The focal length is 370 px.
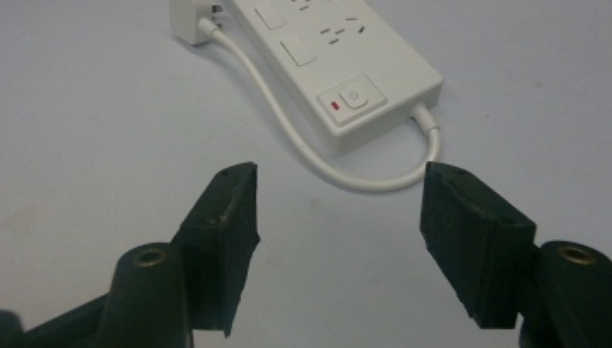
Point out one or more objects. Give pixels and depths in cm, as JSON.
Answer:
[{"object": "plug", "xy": [190, 5], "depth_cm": 28.1}]

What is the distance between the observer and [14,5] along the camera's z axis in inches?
13.69

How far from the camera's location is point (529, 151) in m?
0.241

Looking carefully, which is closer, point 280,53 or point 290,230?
point 290,230

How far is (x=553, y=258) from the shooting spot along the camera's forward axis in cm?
6.6

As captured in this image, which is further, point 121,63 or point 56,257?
point 121,63

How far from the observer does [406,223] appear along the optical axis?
0.222 m

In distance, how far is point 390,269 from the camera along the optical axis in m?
0.210

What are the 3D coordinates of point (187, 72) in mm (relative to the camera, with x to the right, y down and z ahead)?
(-95, -81, 293)

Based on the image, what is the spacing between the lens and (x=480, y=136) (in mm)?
248

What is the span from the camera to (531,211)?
221mm

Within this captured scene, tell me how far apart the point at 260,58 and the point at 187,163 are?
0.347 feet

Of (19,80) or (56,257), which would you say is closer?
(56,257)

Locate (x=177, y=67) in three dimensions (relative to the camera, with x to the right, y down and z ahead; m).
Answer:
(-0.104, -0.086, 0.296)

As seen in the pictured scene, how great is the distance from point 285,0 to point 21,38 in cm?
24.0

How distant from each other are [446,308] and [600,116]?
0.584 feet

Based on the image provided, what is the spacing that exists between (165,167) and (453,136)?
0.647 feet

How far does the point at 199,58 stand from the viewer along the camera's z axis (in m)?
0.300
